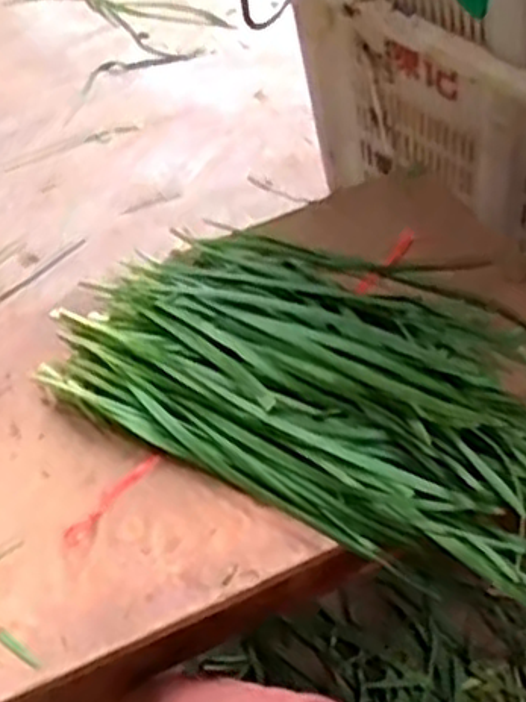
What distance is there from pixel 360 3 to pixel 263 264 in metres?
0.278

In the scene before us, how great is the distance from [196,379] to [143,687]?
0.771 feet

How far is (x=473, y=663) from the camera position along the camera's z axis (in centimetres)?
80.8

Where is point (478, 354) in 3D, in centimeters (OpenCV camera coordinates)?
(15.4, 0.2, 65.5)

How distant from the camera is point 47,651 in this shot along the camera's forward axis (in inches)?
22.52

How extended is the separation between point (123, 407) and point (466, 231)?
0.977 feet

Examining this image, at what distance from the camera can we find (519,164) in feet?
2.740

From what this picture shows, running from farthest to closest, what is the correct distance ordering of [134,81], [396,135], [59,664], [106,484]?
[134,81]
[396,135]
[106,484]
[59,664]

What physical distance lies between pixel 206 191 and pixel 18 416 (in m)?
0.569

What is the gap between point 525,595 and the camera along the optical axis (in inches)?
22.56

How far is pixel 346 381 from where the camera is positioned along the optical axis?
0.616 meters

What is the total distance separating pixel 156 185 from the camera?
118.7cm

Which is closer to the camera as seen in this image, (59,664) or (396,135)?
(59,664)

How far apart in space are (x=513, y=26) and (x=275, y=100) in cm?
54.1

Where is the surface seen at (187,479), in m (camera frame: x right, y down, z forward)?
(-0.051, 0.088, 0.635)

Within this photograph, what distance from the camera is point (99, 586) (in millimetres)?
593

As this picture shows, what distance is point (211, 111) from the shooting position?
124.3cm

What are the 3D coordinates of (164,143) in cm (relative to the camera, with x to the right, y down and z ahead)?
(-12.4, -26.4, 122.2)

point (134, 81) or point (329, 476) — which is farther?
point (134, 81)

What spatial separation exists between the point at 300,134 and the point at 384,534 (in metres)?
0.734

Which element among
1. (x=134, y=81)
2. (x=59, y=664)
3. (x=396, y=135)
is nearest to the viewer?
(x=59, y=664)

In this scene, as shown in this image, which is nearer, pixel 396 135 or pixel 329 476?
pixel 329 476

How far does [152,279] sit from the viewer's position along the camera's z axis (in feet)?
2.282
